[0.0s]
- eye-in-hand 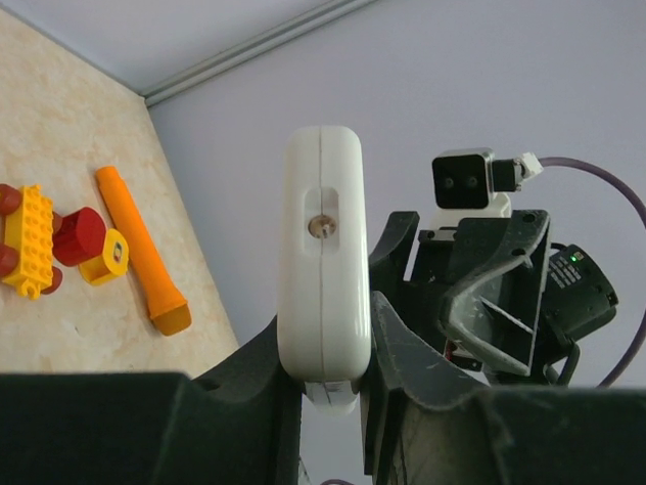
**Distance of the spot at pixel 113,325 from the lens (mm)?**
501

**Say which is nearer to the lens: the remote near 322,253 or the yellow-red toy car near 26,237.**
remote

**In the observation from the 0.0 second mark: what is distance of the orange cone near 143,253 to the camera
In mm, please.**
571

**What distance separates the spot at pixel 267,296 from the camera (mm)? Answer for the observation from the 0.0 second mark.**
854

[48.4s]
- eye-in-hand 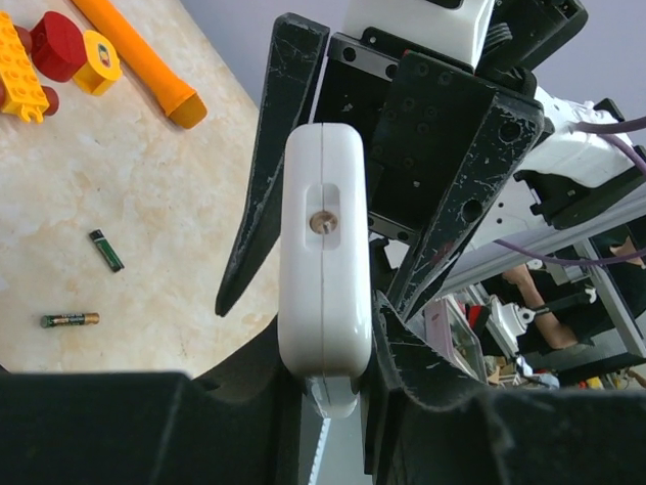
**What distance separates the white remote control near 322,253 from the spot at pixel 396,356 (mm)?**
31

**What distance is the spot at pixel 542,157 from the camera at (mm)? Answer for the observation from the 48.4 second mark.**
364

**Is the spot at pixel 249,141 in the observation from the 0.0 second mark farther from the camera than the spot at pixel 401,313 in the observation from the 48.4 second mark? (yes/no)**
Yes.

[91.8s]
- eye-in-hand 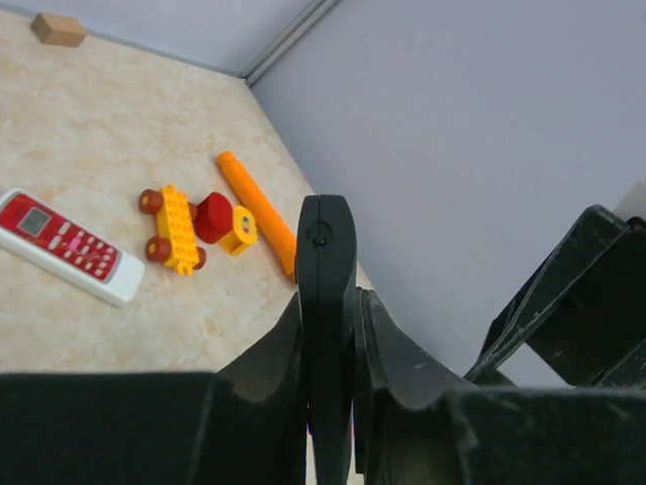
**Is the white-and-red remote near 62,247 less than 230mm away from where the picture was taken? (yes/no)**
No.

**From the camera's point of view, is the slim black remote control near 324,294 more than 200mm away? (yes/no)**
No.

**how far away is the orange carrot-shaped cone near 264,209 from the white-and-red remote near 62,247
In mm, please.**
299

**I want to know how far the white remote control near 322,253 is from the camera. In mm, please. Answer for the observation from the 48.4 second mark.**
85

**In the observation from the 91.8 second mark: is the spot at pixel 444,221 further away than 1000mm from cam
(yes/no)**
No.

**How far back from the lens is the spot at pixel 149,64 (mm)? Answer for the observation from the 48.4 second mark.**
547

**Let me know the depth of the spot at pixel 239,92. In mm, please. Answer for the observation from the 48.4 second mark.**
773

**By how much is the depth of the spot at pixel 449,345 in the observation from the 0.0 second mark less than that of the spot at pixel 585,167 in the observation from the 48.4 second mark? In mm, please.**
148

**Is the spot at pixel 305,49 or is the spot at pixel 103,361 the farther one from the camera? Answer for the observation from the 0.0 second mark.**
spot at pixel 305,49

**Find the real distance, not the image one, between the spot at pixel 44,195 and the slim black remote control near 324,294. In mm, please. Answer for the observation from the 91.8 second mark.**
417

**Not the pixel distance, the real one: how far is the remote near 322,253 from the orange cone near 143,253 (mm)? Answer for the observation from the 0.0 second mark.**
538

